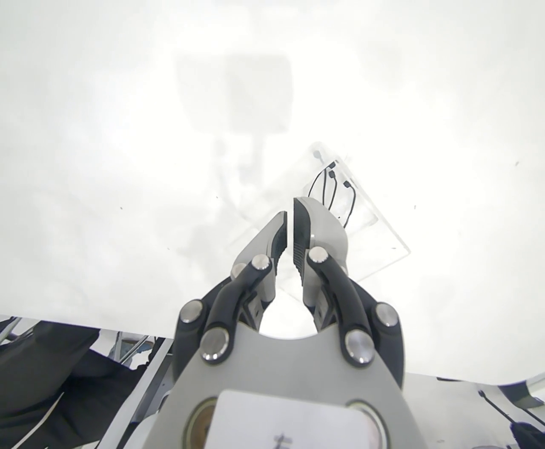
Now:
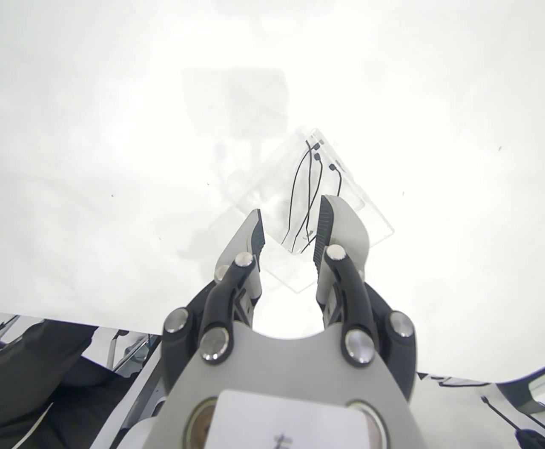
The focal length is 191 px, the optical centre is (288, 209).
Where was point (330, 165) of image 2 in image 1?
[345, 182]
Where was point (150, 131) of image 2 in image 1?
[160, 147]
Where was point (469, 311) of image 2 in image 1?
[476, 320]
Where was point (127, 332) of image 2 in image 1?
hidden
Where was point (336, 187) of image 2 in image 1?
[349, 203]
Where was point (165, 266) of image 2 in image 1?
[174, 276]
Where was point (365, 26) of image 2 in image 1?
[387, 41]
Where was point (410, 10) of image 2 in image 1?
[436, 24]
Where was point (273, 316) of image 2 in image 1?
[280, 323]
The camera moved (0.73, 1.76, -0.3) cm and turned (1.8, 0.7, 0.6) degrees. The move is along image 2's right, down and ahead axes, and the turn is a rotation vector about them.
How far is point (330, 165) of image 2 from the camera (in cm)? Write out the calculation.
Same point in image 1: (345, 182)
Lens distortion: small
Corrected for the turn = (345, 182) rotated by (-1.8, -0.7, -0.6) degrees = (342, 188)
Parallax in y = 188 - 165 = 23 px
Pixels from centre = 188 - 209 = -21 px
Depth = (focal length × move down - pixels from centre × move ahead) / parallax = (191 × 1.76 - (-21) × (-0.3)) / 23 = (336.16 - 6.3) / 23 = 329.86 / 23 = 14.3 cm
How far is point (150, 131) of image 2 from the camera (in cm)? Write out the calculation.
Same point in image 1: (160, 147)
Lens distortion: small
Corrected for the turn = (160, 147) rotated by (-1.8, -0.7, -0.6) degrees = (157, 154)
Parallax in y = 154 - 131 = 23 px
Pixels from centre = 154 - 209 = -55 px
Depth = (focal length × move down - pixels from centre × move ahead) / parallax = (191 × 1.76 - (-55) × (-0.3)) / 23 = (336.16 - 16.5) / 23 = 319.66 / 23 = 13.9 cm
